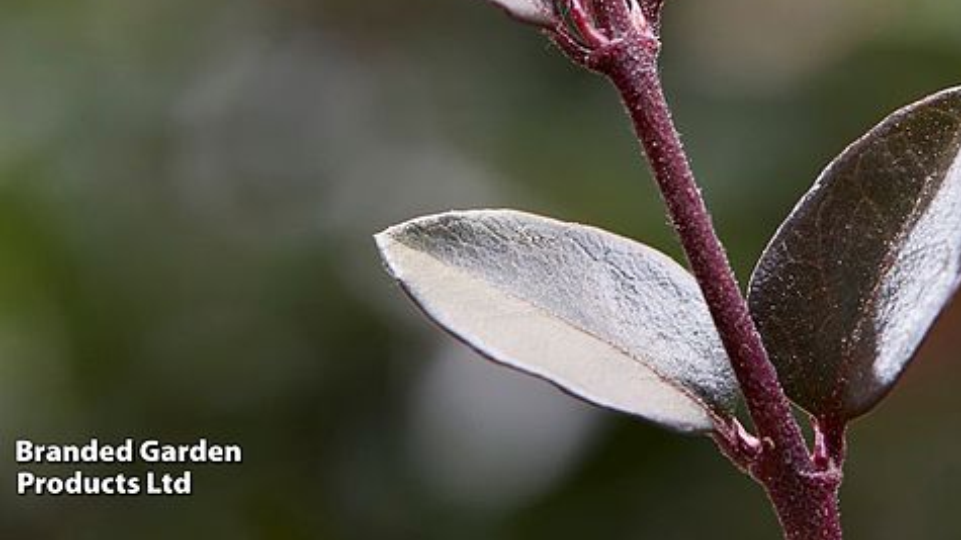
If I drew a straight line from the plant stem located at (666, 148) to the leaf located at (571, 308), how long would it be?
About 18 millimetres
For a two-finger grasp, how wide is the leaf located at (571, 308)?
About 13 millimetres
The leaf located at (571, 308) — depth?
About 217 millimetres
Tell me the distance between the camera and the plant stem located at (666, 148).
About 208 millimetres
